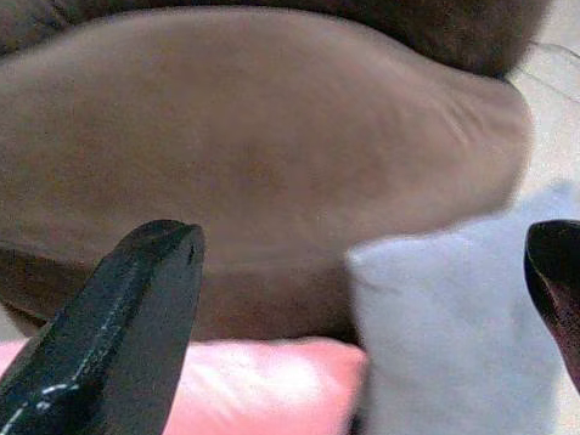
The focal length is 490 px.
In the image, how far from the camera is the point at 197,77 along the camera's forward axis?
1.778ft

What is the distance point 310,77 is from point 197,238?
487 millimetres

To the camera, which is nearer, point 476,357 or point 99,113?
point 476,357

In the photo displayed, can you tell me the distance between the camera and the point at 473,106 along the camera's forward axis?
22.13 inches

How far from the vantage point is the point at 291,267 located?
0.450 meters

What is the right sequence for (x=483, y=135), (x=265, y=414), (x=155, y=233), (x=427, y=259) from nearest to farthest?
(x=155, y=233)
(x=427, y=259)
(x=265, y=414)
(x=483, y=135)

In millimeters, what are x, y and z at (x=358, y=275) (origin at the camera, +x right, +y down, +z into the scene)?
(56, 48, 408)

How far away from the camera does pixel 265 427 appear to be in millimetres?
468

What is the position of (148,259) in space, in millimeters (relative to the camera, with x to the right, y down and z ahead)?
(-21, 6, 77)

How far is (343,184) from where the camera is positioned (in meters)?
0.459

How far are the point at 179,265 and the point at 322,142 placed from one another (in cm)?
40.5

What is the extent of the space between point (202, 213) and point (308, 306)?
0.462 feet

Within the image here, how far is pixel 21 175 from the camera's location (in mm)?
461

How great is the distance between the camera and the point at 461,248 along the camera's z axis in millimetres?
412

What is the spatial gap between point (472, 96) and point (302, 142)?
0.245m

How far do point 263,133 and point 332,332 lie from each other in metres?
0.222

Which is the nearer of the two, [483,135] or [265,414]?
[265,414]

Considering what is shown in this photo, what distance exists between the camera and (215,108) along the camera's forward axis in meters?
0.500

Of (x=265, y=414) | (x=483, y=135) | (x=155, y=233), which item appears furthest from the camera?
(x=483, y=135)

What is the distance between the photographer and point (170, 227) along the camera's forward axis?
0.307 ft

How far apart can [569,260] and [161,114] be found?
18.06 inches

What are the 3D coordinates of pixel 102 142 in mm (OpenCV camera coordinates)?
(-174, -70, 472)

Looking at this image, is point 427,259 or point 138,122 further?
point 138,122
